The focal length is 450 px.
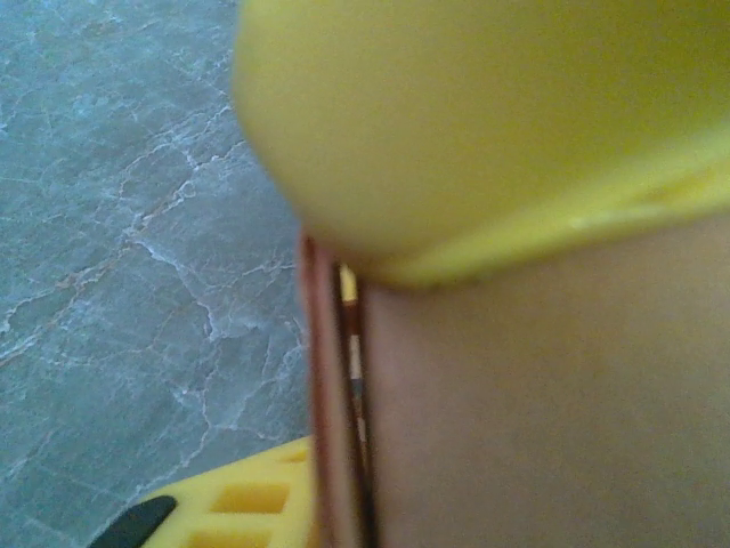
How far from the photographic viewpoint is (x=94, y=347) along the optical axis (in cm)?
11.4

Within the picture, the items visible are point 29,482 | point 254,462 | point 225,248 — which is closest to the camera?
point 254,462

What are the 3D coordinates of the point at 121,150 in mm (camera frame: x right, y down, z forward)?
(-79, -41, 148)

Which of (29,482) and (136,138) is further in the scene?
(136,138)

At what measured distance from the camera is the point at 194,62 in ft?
0.58

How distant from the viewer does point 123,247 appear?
130 mm

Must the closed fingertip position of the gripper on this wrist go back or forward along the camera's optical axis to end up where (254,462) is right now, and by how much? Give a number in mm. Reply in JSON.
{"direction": "back", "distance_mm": 19}

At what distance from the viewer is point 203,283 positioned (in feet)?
0.42

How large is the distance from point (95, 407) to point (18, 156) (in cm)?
8.7

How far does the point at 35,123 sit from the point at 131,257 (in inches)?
2.52

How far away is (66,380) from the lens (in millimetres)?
109

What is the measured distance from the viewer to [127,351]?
0.12 metres

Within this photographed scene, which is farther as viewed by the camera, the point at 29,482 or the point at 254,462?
the point at 29,482

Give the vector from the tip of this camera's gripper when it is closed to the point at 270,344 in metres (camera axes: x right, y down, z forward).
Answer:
(-0.025, -0.016, 0.029)

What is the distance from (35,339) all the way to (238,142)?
0.09 m

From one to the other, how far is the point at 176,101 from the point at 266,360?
10.6 cm

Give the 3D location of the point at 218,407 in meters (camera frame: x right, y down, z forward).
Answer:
(-0.035, 0.033, 0.112)

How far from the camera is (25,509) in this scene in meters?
0.09

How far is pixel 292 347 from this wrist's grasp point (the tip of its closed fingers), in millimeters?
39

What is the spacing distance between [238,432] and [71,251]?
0.07 m

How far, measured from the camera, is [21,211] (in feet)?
0.42

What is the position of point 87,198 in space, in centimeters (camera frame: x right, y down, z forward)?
(-8.3, -2.4, 13.6)

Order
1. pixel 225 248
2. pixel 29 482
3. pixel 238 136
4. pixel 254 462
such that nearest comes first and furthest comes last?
pixel 254 462 < pixel 29 482 < pixel 225 248 < pixel 238 136

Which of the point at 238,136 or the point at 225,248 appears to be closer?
the point at 225,248

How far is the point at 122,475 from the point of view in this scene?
0.10 m

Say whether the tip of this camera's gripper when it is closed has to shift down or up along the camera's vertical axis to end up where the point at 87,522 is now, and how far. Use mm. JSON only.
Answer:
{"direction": "down", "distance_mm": 18}

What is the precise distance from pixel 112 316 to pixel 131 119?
76 mm
